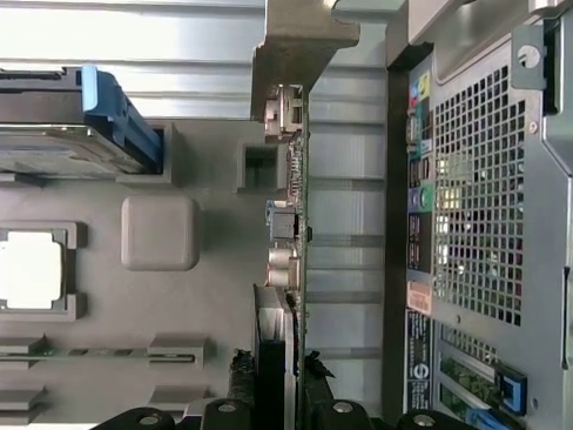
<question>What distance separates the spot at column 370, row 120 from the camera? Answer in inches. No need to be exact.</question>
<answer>13 in</answer>
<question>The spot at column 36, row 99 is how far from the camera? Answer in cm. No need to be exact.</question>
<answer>16 cm</answer>
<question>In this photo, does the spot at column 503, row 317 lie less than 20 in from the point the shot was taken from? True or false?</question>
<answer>True</answer>
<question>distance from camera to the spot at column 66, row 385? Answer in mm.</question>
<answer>301 mm</answer>
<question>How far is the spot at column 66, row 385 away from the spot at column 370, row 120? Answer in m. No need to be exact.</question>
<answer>0.28 m</answer>
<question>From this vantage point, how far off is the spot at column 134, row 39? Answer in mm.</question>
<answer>319 mm</answer>
